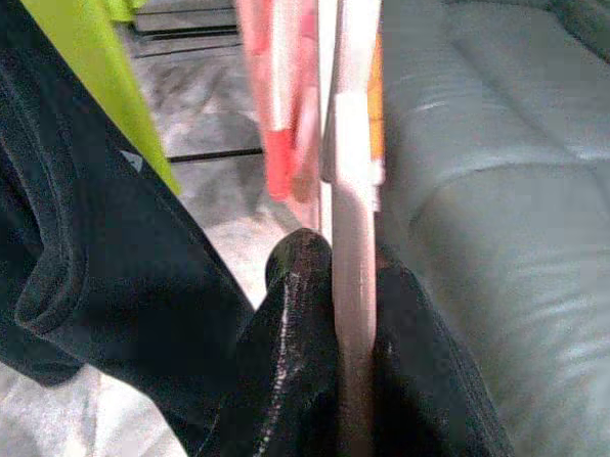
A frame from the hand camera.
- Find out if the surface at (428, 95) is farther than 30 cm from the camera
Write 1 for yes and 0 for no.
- 1
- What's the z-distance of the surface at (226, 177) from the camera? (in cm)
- 117 cm.
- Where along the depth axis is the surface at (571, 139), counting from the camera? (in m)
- 0.62 m.
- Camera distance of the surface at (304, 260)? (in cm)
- 7 cm.
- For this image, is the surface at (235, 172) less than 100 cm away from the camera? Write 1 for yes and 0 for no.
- 0
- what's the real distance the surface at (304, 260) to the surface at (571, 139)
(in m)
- 0.69 m.
